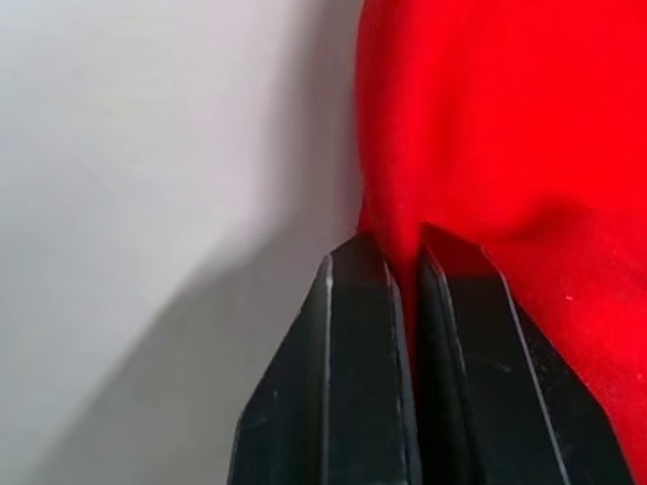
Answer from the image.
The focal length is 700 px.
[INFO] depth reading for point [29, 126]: 10.2 cm.
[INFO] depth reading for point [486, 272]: 7.8 cm.
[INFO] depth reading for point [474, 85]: 10.6 cm.
